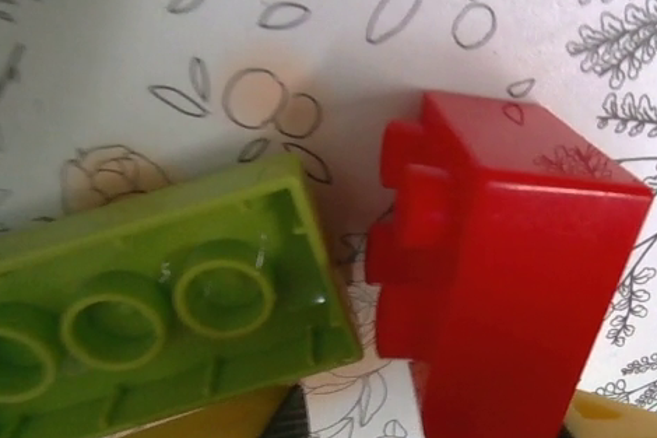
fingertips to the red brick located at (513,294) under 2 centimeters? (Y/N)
N
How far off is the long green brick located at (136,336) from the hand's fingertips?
4.7 centimeters
